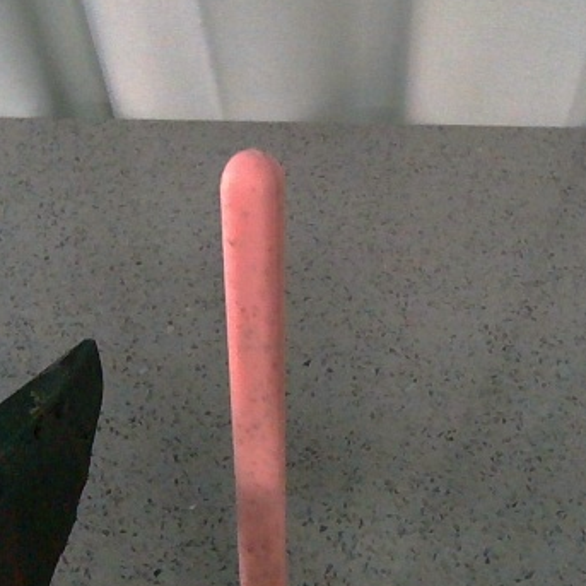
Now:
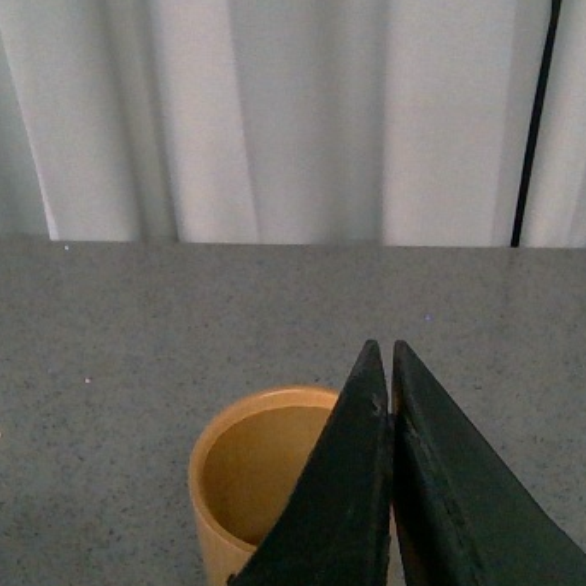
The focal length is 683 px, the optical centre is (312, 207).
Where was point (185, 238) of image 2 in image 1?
[116, 113]
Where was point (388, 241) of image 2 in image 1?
[415, 120]
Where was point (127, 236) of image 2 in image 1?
[30, 111]
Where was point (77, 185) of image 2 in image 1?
out of view
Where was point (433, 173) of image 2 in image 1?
[491, 22]
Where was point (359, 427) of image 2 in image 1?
on the gripper
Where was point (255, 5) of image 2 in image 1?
out of view
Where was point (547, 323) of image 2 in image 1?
out of view
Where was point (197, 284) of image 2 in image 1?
[128, 195]
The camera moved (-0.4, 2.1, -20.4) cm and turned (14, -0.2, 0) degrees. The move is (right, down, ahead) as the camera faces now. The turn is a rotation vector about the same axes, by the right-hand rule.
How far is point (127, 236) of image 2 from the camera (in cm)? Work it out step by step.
In image 1: (30, 111)
Lens distortion: small
With the camera's turn undone = (30, 111) rotated by (-14, 0.2, 0) degrees = (34, 279)
Parallax in x = 34 - 127 = -93 px
Pixels from centre = 34 - 312 = -278 px
Depth = (focal length · move right - pixels from centre · move ahead) / parallax = (683 · (-0.4) - (-278) · (-20.4)) / (-93) = (-273.2 - 5671.2) / (-93) = -5944.4 / (-93) = 63.9 cm
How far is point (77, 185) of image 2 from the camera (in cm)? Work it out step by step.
In image 1: out of view, so can't triangulate
Estimated depth ≈ 60.8 cm
